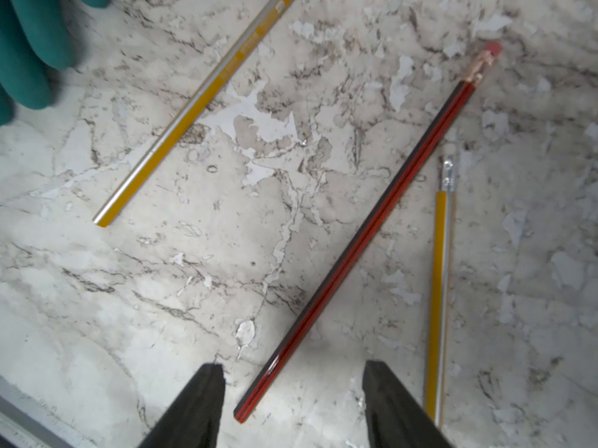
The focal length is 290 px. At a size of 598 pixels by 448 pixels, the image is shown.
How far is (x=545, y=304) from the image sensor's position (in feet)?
0.420

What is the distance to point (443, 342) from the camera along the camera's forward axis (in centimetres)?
12.8

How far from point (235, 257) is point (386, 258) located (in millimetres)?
70

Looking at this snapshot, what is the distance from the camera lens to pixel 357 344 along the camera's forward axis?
13.3cm

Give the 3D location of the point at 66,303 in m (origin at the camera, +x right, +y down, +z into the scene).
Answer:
(-0.121, 0.039, 0.143)

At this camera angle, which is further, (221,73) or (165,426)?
(221,73)

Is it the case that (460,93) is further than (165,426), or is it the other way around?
(460,93)

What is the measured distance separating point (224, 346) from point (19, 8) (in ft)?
0.543

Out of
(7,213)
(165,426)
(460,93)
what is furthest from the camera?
(7,213)

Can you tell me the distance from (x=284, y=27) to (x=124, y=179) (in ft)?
0.335

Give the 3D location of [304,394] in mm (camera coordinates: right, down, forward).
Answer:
(2, 74, 135)

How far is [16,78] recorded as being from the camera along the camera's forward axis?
123 mm

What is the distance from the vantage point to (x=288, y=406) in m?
0.136

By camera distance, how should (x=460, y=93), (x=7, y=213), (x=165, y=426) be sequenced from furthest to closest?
(x=7, y=213) → (x=460, y=93) → (x=165, y=426)

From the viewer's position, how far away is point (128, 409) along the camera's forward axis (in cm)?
14.2

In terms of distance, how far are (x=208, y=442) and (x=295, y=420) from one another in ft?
0.207

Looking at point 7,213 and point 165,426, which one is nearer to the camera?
point 165,426

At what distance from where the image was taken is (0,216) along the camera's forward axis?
145 millimetres

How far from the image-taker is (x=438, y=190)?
128 mm

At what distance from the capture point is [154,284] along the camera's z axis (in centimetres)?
14.0

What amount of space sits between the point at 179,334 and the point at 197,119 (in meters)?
0.099

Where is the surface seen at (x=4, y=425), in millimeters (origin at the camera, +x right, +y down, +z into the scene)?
(-175, 112, 163)

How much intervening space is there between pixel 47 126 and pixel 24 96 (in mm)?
17
